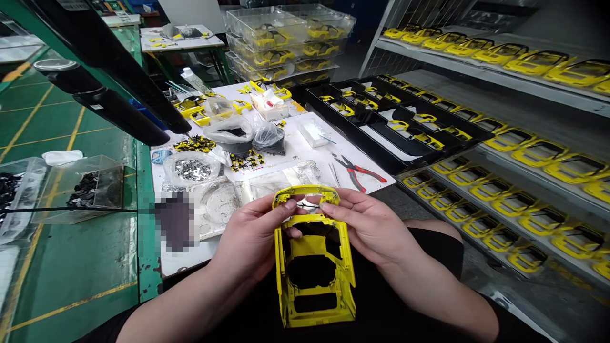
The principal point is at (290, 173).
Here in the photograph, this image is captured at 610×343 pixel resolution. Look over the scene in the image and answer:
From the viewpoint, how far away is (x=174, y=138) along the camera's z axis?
53.6cm

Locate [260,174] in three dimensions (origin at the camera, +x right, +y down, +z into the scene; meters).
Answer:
(-0.083, 0.005, 0.419)

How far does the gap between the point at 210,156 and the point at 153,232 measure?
0.265 metres

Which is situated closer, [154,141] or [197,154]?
[197,154]

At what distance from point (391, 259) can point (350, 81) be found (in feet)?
3.044

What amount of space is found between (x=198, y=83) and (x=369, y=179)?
32.52 inches

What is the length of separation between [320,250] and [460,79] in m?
1.598

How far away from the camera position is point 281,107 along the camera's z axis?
1.776 feet

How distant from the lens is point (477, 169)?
86.4cm

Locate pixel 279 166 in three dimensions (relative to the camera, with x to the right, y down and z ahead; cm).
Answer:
(-3.0, -2.4, 43.7)

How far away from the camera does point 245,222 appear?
0.192 metres

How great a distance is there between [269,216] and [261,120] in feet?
1.144

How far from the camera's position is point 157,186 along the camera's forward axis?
412 mm

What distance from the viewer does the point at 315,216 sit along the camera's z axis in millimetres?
219

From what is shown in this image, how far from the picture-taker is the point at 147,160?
0.479 m

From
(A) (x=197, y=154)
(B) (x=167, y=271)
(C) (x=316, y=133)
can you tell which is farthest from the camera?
(C) (x=316, y=133)

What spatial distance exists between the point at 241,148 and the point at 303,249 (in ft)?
1.199

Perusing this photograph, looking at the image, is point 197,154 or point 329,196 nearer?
point 329,196

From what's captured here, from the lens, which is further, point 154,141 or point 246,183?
point 154,141

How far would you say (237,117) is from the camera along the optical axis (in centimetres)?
43.3

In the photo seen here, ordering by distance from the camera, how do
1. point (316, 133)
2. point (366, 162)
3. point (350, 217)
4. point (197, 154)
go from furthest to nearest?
1. point (316, 133)
2. point (366, 162)
3. point (197, 154)
4. point (350, 217)

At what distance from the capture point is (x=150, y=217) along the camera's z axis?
1.115 feet

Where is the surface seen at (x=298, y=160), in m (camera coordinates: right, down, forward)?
(0.026, -0.051, 0.460)
